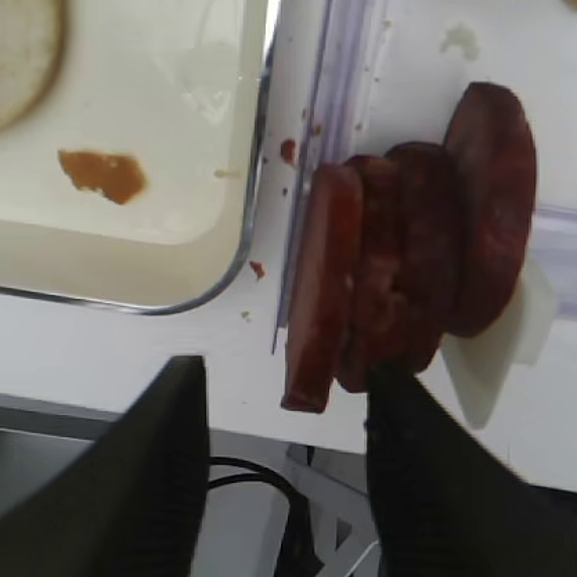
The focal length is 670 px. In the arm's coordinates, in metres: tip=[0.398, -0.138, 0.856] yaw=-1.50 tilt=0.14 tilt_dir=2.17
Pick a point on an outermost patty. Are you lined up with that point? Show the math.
Outermost patty: at (318, 281)
Where the gripper would land: (301, 334)
Gap right in the picture ≈ 0.003 m
Gap up in the picture ≈ 0.012 m
Picture right, in the arm's axes = (cos(yaw), sin(yaw)) = (cos(-1.50), sin(-1.50)) = (0.071, -0.997)
Picture up, in the arm's axes = (-sin(yaw), cos(yaw)) = (0.997, 0.071)
Move = gap right * picture right + gap up * picture up = 0.003 * (0.071, -0.997) + 0.012 * (0.997, 0.071) = (0.012, -0.002) m
Target = tip + move = (0.398, -0.138) + (0.012, -0.002) = (0.410, -0.140) m
Length of the move = sqrt(0.012^2 + (-0.002)^2) = 0.012 m
Lined up (within 0.02 m)? 0.012 < 0.02, so yes
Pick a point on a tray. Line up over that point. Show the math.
Tray: at (190, 93)
Where the gripper would land: (301, 334)
Gap right in the picture ≈ -0.039 m
Gap up in the picture ≈ 0.032 m
Picture right, in the arm's axes = (cos(yaw), sin(yaw)) = (cos(-1.50), sin(-1.50)) = (0.071, -0.997)
Picture up, in the arm's axes = (-sin(yaw), cos(yaw)) = (0.997, 0.071)
Move = gap right * picture right + gap up * picture up = -0.039 * (0.071, -0.997) + 0.032 * (0.997, 0.071) = (0.029, 0.041) m
Target = tip + move = (0.398, -0.138) + (0.029, 0.041) = (0.427, -0.097) m
Length of the move = sqrt(0.029^2 + 0.041^2) = 0.050 m
Lined up before moving (within 0.02 m)? 0.050 >= 0.02, so no
